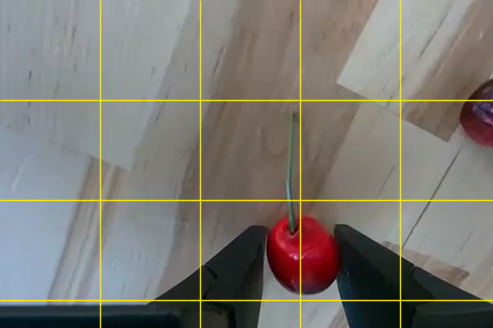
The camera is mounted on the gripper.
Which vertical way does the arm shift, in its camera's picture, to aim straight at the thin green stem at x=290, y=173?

up

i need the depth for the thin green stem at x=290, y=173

0.101 m

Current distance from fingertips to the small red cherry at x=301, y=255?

0.016 m

